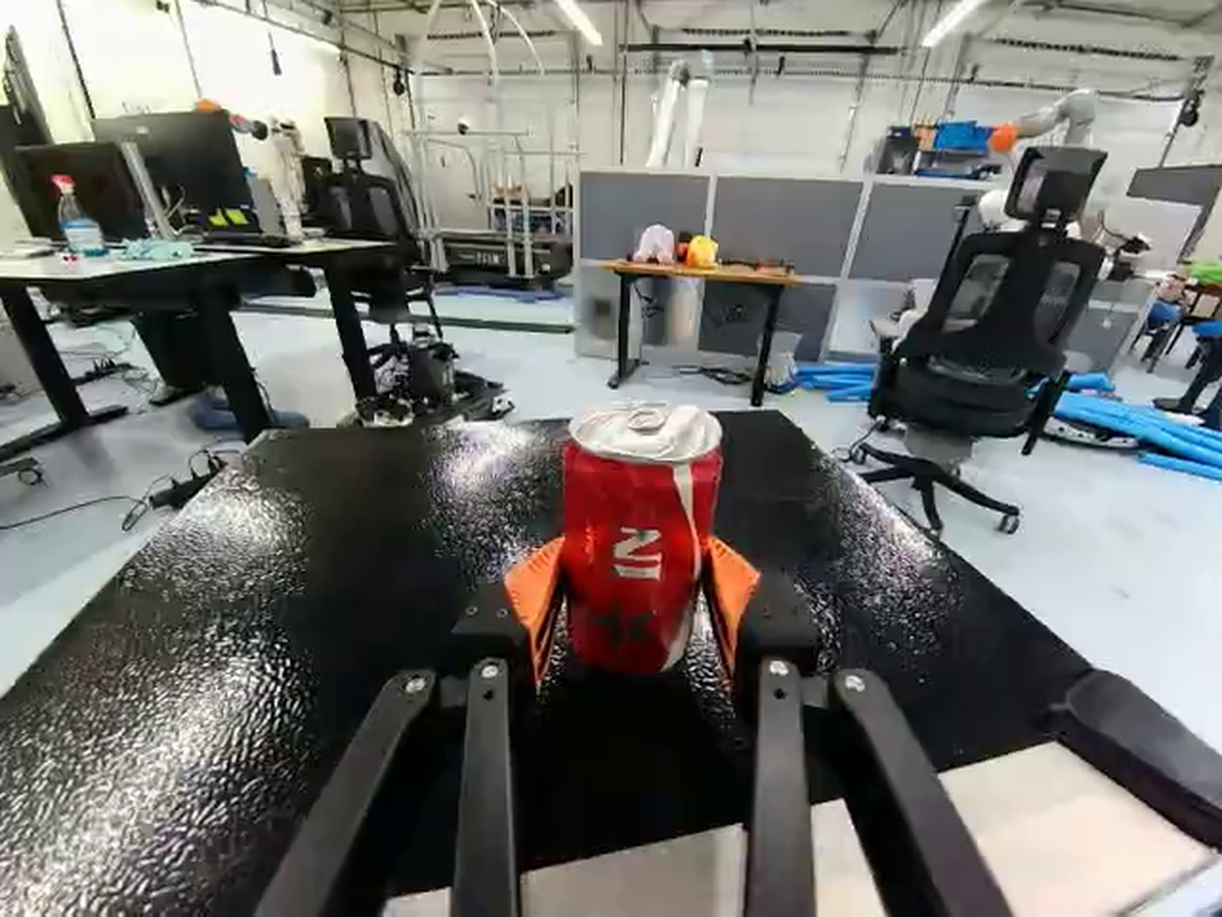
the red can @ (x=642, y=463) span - 11.0 centimetres
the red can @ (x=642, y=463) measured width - 5.3 centimetres
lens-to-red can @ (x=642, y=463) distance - 15.1 centimetres
